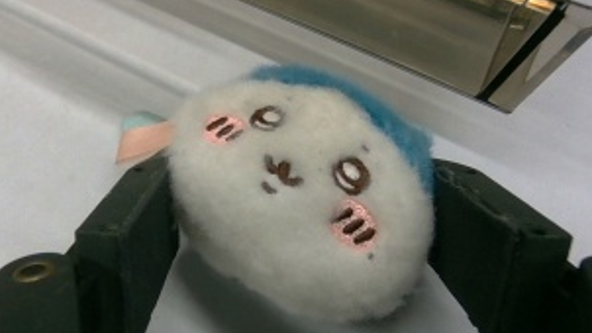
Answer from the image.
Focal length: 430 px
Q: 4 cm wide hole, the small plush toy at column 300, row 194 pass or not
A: nope
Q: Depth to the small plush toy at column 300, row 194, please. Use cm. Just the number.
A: 7.4
